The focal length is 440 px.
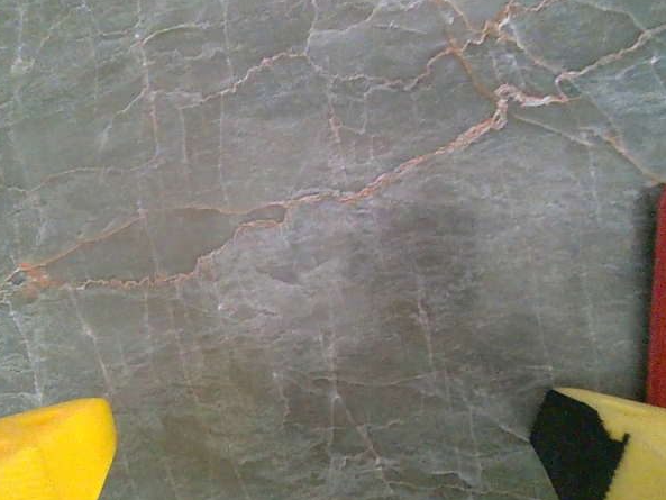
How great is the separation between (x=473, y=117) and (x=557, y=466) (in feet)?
0.25

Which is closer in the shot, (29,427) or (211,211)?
(29,427)

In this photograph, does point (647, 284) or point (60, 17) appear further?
point (60, 17)

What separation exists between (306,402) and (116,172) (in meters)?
0.07

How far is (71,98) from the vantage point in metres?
0.11

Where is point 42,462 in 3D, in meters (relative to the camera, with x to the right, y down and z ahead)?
(-0.048, 0.035, 0.071)

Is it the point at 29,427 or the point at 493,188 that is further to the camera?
the point at 493,188

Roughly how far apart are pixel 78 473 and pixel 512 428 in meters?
0.09

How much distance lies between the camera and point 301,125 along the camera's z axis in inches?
4.04

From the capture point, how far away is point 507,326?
9.5 cm

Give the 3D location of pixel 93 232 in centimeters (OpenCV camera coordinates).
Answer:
(-6.1, -0.5, 11.1)

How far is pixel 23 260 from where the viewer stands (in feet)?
0.38

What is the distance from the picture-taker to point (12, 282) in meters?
0.12

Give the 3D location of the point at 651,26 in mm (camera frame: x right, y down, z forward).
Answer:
(66, -46, 91)

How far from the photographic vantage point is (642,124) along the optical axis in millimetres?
91

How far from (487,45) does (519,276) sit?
0.167 ft

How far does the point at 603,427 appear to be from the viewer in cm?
7.6

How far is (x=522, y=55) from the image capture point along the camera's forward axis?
0.312 feet

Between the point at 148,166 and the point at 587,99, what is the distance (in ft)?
0.33

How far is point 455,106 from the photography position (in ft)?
0.32

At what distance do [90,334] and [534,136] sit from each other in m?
0.12
